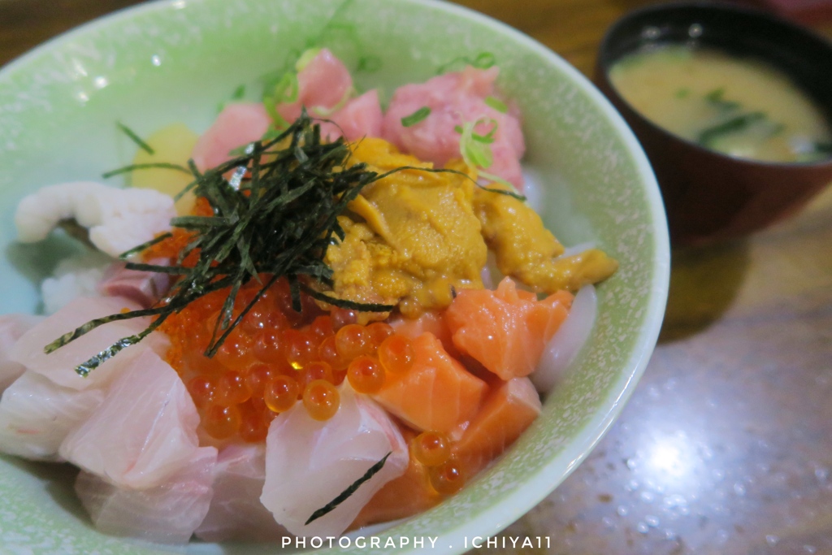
narrower than 33 millimetres, the raw fish slice at (x=96, y=213)? Return a boolean.
Answer: True
Any idea how wide the salmon slice at (x=505, y=327) is?
Answer: 24 millimetres.
What is the longest dimension of the raw fish slice at (x=96, y=213)?
Answer: 38 millimetres.
How far from the camera would you say the seaweed garnish at (x=348, y=491) is?
Answer: 116 millimetres.
what is distance between the raw fish slice at (x=96, y=213) and the salmon slice at (x=505, y=327)
Answer: 100 millimetres.
If you measured the seaweed garnish at (x=348, y=491) with a tape, what would you get along its longest side?
Answer: 21 millimetres.
